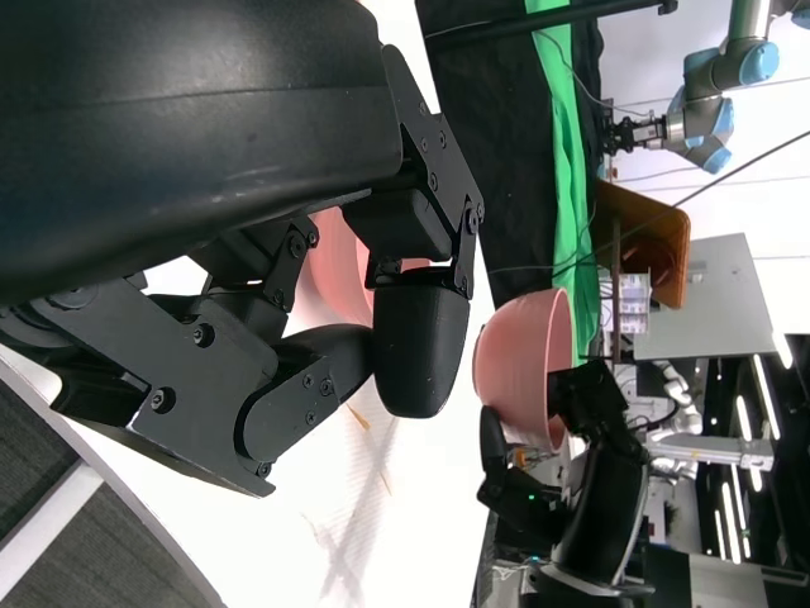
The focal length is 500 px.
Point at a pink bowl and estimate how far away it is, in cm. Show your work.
Location: (527, 338)
Edge pixels: (516, 430), (528, 294)
Apparent span = √((528 - 516)² + (430 - 294)²) = 137 px
Physical span ≈ 9.5 cm
Distance = focal length · physical span / apparent span = 500 · 9.5 / 137 = 34.7 cm
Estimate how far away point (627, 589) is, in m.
0.285
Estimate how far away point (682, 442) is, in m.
2.665
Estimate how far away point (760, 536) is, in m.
4.291
